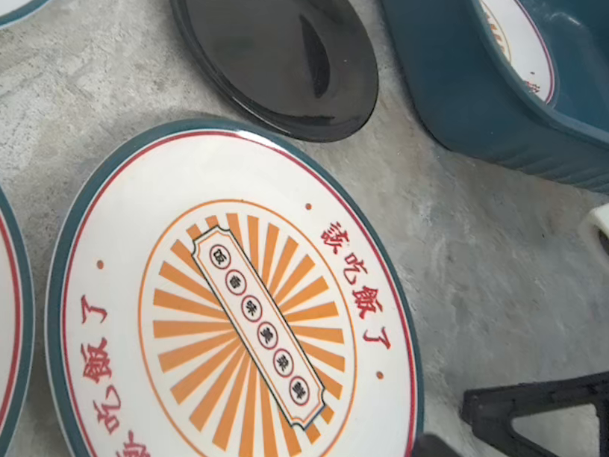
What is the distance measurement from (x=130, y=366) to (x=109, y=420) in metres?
0.021

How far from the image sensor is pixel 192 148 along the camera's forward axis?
23.0 centimetres

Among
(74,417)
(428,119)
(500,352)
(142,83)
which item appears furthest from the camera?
(428,119)

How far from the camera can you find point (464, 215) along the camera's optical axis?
1.225 ft

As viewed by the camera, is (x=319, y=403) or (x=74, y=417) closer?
(x=74, y=417)

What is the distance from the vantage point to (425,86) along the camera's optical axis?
1.201 feet

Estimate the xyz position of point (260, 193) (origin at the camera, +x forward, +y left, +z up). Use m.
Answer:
(0.257, 0.024, 0.016)

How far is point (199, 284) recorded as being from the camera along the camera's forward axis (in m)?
0.219

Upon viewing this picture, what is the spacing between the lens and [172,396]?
0.644ft

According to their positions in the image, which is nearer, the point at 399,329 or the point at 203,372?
the point at 203,372

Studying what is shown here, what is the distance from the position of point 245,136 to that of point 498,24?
32.5 cm

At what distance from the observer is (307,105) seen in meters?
0.302

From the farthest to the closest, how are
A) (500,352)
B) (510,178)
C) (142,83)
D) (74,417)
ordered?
(510,178), (500,352), (142,83), (74,417)

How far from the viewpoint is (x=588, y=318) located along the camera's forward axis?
41.9cm

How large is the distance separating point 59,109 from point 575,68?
543mm

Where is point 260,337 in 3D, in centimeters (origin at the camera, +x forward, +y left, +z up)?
(23.1, 2.2, -4.5)

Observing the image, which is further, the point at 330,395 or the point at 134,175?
the point at 330,395

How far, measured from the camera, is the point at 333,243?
10.83 inches

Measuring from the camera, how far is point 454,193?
0.376 m

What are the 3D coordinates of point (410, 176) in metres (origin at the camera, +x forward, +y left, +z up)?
(0.352, -0.064, 0.033)

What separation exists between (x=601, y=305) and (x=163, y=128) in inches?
14.06

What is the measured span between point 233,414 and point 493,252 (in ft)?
0.754

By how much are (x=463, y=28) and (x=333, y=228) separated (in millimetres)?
155
